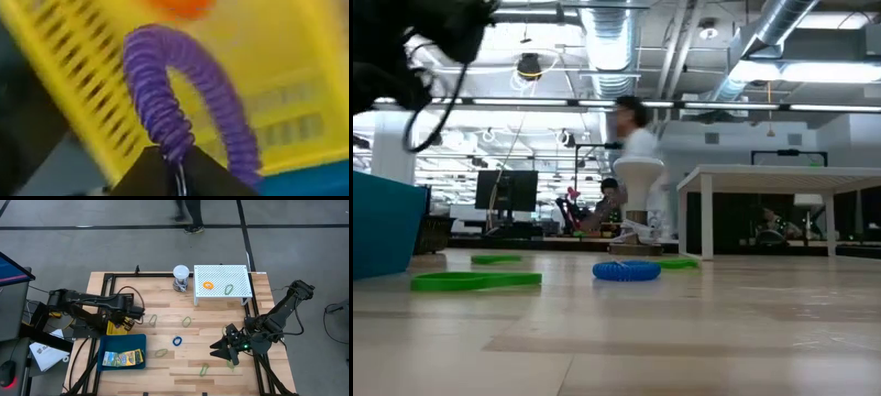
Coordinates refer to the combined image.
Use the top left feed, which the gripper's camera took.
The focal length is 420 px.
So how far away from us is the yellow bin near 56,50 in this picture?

Looks like 19.1cm.

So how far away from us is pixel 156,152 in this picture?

Looks like 10.1cm.

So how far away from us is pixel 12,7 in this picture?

Looks like 17.5cm.

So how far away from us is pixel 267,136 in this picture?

Looks like 18.9cm.

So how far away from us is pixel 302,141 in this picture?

Looks like 17.5cm.

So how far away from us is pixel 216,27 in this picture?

Looks like 21.3cm.

